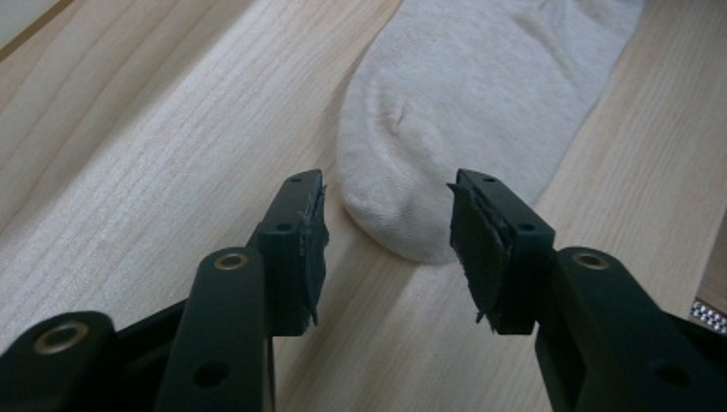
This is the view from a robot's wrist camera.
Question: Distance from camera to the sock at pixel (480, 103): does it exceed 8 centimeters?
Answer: Yes

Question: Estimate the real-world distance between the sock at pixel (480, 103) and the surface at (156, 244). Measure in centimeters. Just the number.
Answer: 12.2

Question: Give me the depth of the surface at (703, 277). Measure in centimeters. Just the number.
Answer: 14.5

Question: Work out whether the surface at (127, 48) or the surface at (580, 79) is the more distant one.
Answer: surface at (580, 79)

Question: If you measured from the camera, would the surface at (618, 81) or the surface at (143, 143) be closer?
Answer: surface at (143, 143)

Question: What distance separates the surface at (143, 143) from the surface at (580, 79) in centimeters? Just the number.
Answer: 16.7

